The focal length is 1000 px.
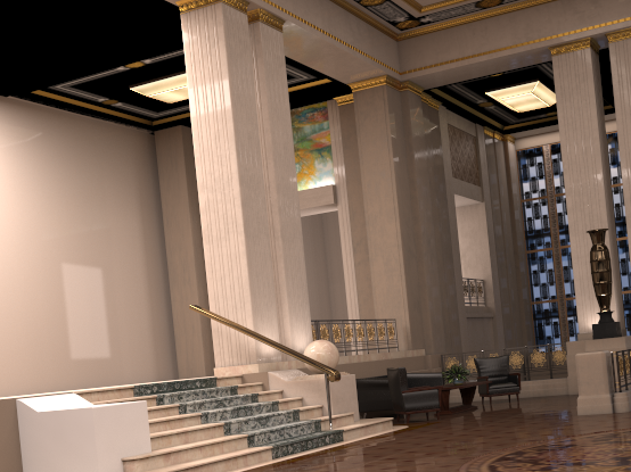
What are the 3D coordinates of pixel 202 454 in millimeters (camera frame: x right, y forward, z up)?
(-1179, 10233, -2264)

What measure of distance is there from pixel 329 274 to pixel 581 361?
16.3 meters

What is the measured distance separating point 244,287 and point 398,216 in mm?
5939

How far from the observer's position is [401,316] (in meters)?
19.1

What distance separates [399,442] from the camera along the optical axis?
1144 cm

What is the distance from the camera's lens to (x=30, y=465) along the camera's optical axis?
939 centimetres

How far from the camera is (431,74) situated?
19891 millimetres

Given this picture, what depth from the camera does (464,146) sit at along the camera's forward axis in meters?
23.6

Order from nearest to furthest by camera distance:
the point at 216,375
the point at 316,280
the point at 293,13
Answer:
the point at 216,375 → the point at 293,13 → the point at 316,280

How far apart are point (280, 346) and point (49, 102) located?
8.62m

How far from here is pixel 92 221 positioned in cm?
2010

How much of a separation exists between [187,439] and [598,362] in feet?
18.3

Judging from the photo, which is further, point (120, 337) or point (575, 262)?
point (120, 337)

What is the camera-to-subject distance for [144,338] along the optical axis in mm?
20914

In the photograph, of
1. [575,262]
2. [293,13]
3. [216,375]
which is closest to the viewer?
[216,375]

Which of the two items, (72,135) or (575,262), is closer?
(575,262)

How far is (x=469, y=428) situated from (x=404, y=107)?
29.7ft

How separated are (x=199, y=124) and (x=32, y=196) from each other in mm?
5476

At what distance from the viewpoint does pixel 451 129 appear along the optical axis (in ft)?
75.4

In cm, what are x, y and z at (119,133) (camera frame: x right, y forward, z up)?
(-409, 2132, 210)

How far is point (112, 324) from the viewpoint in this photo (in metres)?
20.1

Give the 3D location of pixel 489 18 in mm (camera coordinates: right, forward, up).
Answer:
(3228, 19345, 3997)
